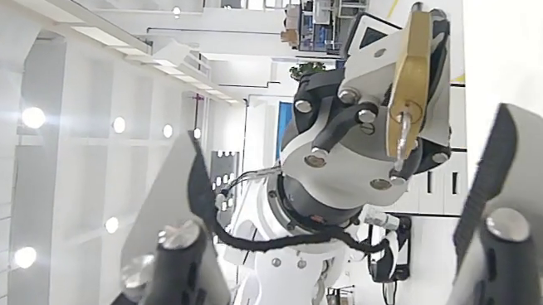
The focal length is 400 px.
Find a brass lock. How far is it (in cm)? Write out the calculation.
Location: (412, 75)
Edge pixels: (399, 159), (423, 10)
Apparent size = √((423 − 399)² + (159 − 10)²) = 151 px
True size ≈ 5.5 cm
Distance = focal length × true size / apparent size = 400 × 5.5 / 151 = 14.6 cm
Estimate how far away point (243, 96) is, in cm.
595.2
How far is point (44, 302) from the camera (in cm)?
344.1
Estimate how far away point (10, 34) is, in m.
2.934
